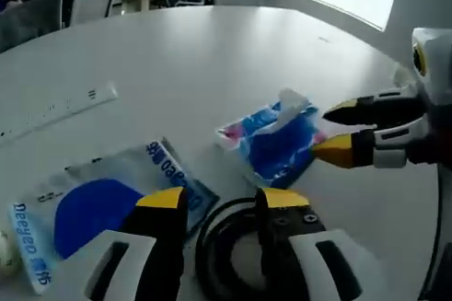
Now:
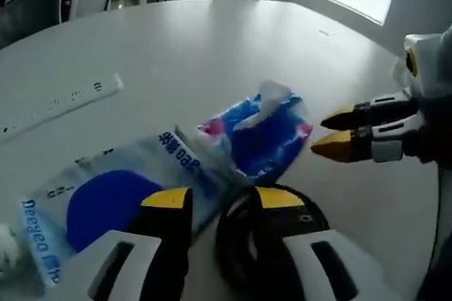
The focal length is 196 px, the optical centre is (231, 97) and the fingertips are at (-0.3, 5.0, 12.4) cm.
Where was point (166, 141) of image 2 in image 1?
[152, 151]
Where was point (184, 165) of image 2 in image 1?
[169, 176]
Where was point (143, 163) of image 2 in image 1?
[129, 173]
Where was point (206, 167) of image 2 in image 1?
[191, 179]
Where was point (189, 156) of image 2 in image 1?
[173, 168]
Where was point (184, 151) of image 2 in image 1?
[170, 162]
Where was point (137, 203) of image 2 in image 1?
[124, 210]
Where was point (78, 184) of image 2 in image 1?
[67, 190]
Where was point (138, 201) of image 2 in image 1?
[126, 207]
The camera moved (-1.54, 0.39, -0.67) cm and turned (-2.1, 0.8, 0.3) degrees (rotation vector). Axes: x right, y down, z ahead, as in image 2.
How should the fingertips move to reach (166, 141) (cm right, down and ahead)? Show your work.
Same point in image 1: (152, 151)
Lens distortion: too large to triangulate
Estimated depth: about 20.7 cm
Right of the camera: about -7.3 cm
Down from the camera: about 5.0 cm
Offset = (right, down, depth) - fingertips = (-7.3, 5.0, 20.7) - (-0.3, 5.0, 12.4) = (-7.0, 0.0, 8.3) cm
Is that point where the fingertips would close? no
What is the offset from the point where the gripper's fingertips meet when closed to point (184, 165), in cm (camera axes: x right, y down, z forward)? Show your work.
Same point in image 1: (169, 176)
Lens distortion: too large to triangulate
Estimated depth: about 18.6 cm
Right of the camera: about -4.7 cm
Down from the camera: about 6.9 cm
Offset = (right, down, depth) - fingertips = (-4.7, 6.9, 18.6) - (-0.3, 5.0, 12.4) = (-4.4, 1.9, 6.2) cm
Is that point where the fingertips would close? no
